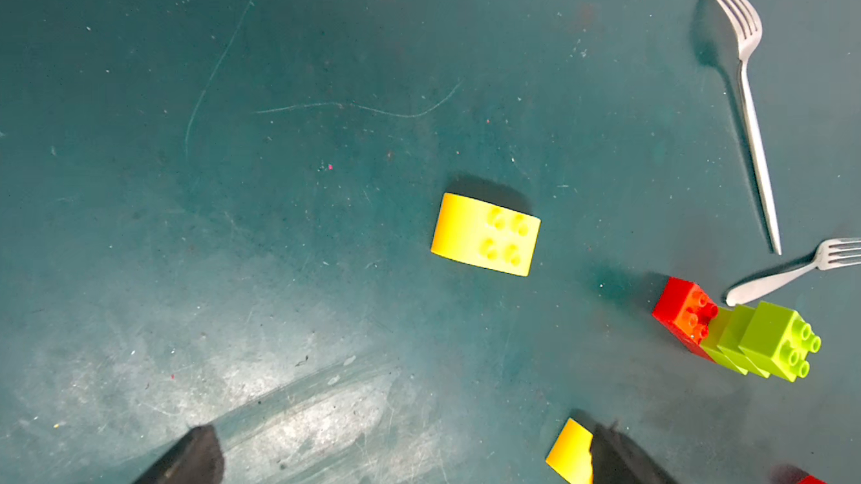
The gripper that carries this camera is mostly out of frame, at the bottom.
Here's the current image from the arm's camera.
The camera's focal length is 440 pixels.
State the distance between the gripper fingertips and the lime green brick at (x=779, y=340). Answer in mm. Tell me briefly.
Approximately 269 millimetres.

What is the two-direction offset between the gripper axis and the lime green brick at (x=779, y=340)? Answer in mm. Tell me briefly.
Go 217 millimetres right and 90 millimetres down.

